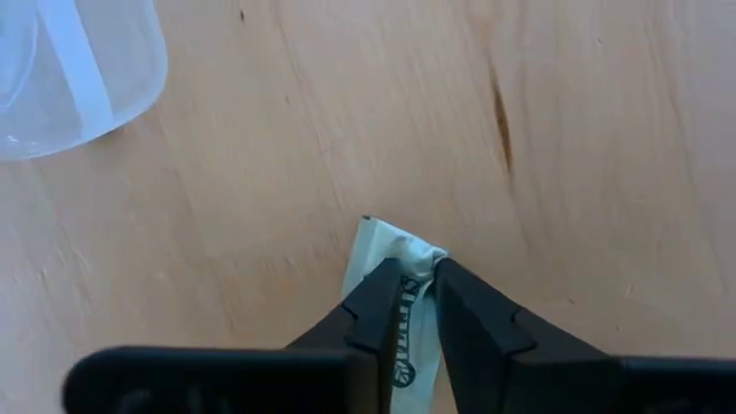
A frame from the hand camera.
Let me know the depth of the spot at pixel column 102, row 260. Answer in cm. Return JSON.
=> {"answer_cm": 11.8}
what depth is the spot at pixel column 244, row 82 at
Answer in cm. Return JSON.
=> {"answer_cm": 10.8}
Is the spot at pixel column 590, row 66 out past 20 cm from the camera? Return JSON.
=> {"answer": false}
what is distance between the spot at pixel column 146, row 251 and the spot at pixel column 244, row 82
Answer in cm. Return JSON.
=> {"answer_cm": 6.1}
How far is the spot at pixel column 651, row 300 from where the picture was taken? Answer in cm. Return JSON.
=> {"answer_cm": 10.1}
